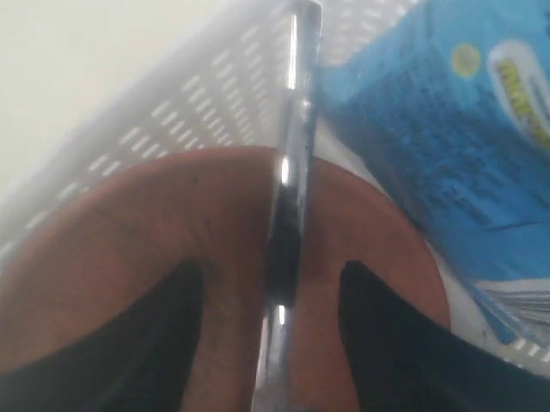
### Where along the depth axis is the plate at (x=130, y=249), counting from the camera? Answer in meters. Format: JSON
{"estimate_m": 0.117}

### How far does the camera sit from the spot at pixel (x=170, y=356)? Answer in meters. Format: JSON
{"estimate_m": 0.089}

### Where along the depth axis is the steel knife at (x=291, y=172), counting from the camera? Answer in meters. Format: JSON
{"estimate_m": 0.125}

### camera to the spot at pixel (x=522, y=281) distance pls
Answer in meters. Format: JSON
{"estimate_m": 0.110}

